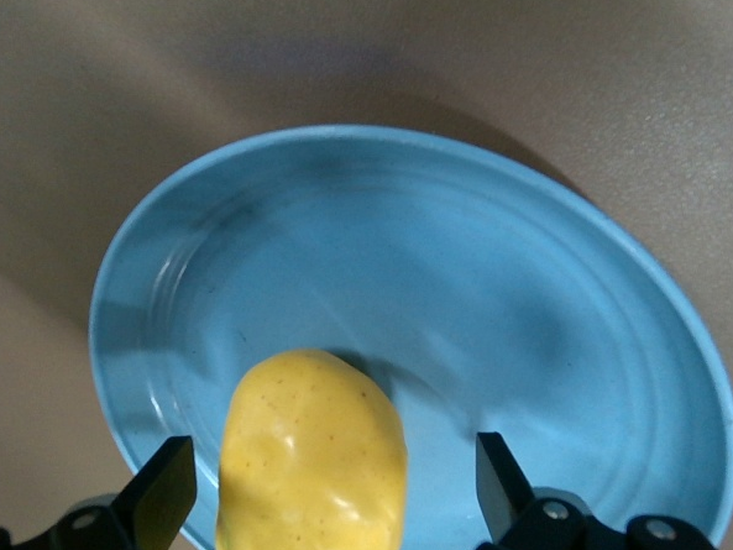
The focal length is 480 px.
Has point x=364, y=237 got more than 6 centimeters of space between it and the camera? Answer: Yep
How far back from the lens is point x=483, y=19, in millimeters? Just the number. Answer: 115
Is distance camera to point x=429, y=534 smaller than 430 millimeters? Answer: Yep
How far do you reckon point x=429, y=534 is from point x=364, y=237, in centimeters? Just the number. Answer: 11.4
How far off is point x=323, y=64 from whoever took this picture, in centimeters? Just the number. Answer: 13.0
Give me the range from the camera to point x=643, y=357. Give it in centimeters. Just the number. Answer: 12.6
